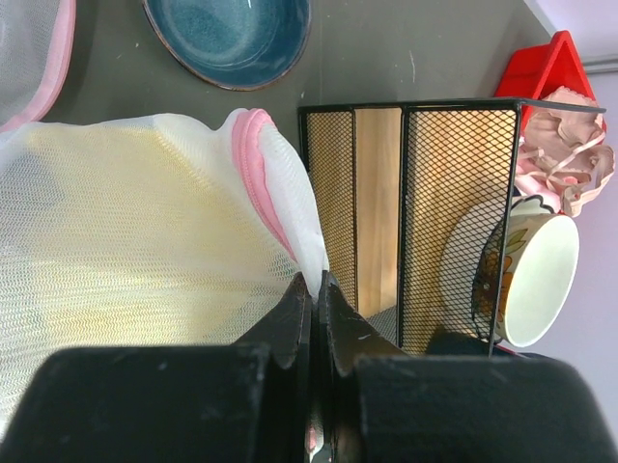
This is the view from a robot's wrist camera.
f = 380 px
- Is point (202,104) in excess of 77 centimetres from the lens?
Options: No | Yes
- No
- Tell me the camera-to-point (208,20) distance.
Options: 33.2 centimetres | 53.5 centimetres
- 33.2 centimetres
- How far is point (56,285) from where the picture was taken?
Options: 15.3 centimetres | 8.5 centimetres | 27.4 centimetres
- 15.3 centimetres
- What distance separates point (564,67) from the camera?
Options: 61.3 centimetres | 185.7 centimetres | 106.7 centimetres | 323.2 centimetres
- 61.3 centimetres
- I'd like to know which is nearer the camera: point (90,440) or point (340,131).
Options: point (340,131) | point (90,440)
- point (90,440)
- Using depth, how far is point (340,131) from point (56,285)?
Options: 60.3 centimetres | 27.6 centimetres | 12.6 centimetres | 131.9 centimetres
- 27.6 centimetres
